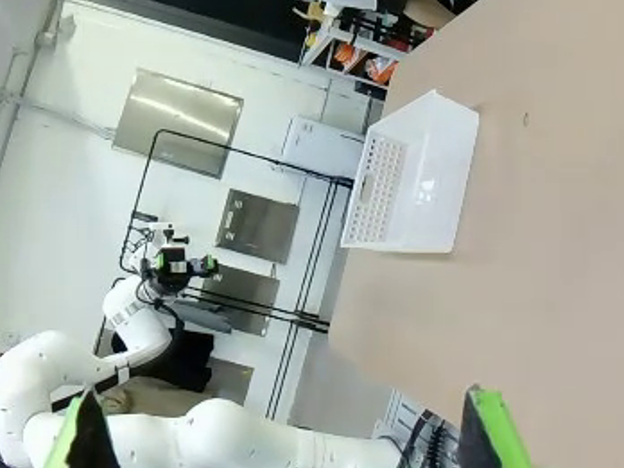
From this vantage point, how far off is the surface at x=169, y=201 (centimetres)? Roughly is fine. Estimated at 407 centimetres.
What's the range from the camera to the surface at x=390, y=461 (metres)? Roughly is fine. That's 1.07 metres.
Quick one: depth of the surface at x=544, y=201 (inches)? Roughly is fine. The surface at x=544, y=201 sits about 25 inches away.
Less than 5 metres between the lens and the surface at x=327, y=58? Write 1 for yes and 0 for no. 1
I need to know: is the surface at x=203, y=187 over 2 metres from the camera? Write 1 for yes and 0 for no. 1
